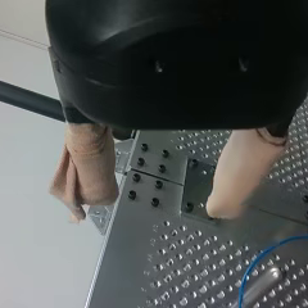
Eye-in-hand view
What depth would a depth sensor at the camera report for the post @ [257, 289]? Roughly 0.280 m from the viewpoint.
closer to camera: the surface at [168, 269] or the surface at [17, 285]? The nearer one is the surface at [168, 269].
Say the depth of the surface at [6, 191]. The surface at [6, 191] sits about 1.143 m away.
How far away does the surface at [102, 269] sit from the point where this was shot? The depth is 0.400 m.
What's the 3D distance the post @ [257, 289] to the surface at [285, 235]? Close to 0.242 m.
